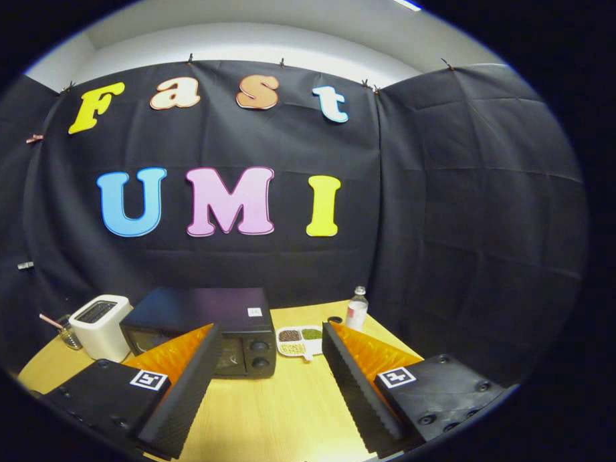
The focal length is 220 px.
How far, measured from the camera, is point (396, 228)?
1.200 metres

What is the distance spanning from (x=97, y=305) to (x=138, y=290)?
400 mm

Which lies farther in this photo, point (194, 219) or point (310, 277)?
point (310, 277)

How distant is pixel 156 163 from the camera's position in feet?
2.392

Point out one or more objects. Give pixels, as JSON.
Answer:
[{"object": "wooden table", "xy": [265, 416]}]

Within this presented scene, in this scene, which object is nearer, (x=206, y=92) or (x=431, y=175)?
(x=206, y=92)

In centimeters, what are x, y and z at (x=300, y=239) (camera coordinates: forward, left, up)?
(103.7, 3.4, -4.7)

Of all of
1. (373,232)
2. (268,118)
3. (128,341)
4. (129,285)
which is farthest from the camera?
(373,232)

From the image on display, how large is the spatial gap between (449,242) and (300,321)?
2.814 feet

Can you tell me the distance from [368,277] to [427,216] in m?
0.529

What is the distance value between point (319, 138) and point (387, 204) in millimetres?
566

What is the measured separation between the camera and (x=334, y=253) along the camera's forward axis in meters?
1.127

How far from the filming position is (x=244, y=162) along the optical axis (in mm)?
903

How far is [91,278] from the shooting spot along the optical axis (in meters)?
0.600

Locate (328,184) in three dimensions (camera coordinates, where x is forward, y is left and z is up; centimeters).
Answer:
(108.8, -11.0, 26.7)

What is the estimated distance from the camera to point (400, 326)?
115.4 cm

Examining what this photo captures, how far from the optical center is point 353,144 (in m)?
1.159

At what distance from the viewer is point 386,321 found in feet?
3.945
